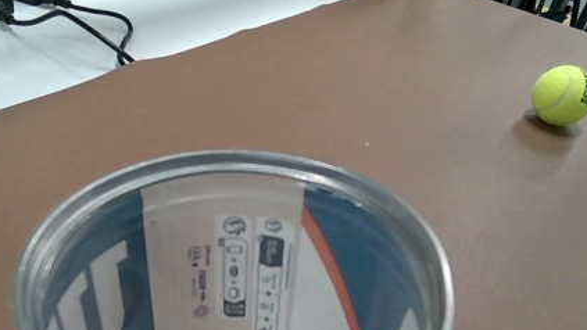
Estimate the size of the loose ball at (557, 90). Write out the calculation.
Actual span ~ 6.9 cm
Edge pixels: (541, 74), (583, 117)
Span in the image = sqrt((583 - 541)**2 + (117 - 74)**2) = 60 px
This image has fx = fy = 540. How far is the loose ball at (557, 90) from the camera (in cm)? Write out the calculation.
Depth = focal length * actual span / span in the image = 540 * 6.9 / 60 = 62.1 cm
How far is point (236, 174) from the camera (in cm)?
14.3
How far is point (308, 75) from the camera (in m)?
0.65
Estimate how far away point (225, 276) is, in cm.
15.6
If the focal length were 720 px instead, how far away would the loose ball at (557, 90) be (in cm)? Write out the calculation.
Depth = focal length * actual span / span in the image = 720 * 6.9 / 60 = 82.8 cm
